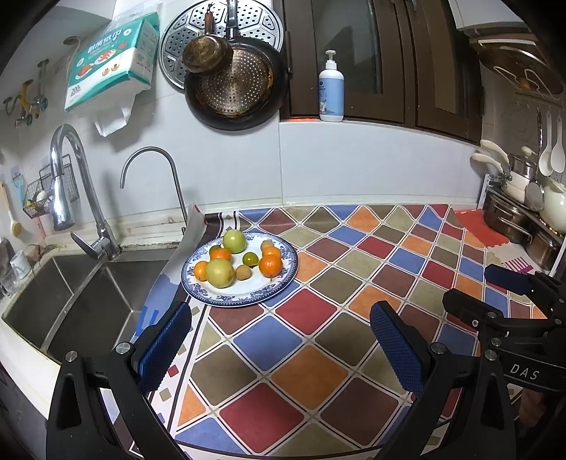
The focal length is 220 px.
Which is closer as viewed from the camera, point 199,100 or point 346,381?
point 346,381

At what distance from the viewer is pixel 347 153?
483mm

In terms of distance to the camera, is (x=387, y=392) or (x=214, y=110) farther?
(x=214, y=110)

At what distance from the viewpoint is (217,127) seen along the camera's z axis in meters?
0.427

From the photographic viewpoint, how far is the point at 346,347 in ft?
0.821

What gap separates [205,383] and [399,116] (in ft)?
2.421

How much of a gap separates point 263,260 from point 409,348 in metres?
0.310

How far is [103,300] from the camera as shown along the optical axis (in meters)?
0.352

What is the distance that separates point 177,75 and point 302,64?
30.9 centimetres

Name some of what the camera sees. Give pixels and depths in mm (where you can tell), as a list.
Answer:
- steel sink (71, 301)
- soap bottle (331, 92): 409 mm
- blue-rimmed white plate (276, 288): 335 mm

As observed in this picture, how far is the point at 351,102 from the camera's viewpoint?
473 millimetres

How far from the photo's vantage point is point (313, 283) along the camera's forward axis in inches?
14.20

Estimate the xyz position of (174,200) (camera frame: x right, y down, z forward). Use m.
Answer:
(-0.281, -0.106, 0.526)

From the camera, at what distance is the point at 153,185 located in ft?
1.638

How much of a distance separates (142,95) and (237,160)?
316 millimetres

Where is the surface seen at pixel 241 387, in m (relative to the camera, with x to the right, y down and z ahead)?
(-0.046, 0.173, 0.211)

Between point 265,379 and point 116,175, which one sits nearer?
point 265,379

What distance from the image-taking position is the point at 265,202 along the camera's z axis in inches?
21.44
